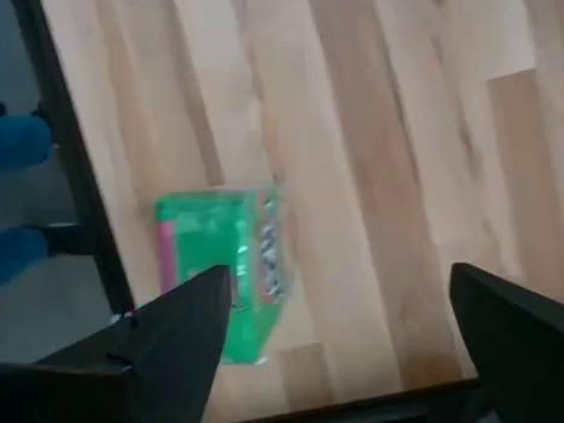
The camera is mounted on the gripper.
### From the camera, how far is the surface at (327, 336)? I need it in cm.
About 29.3 centimetres from the camera.

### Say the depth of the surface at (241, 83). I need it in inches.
Close to 10.9 inches.

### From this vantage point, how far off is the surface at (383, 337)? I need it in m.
Around 0.286 metres.

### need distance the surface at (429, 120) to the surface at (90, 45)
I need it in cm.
The distance is about 24.6 centimetres.

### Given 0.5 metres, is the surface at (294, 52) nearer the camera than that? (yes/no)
Yes.

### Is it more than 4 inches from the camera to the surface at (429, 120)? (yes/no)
Yes.

